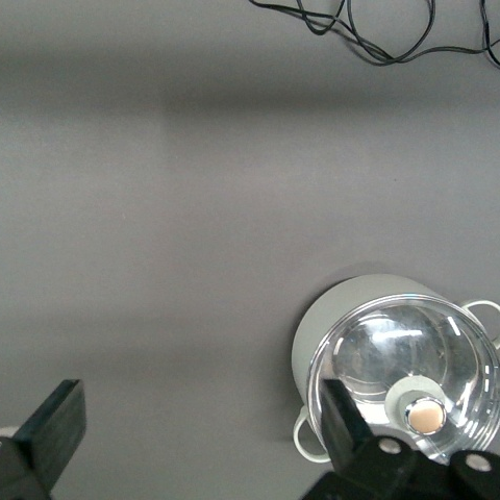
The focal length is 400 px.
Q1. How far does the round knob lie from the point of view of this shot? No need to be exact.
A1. approx. 43 centimetres

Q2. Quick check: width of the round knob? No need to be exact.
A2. approx. 4 centimetres

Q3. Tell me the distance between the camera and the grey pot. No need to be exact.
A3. approx. 49 centimetres

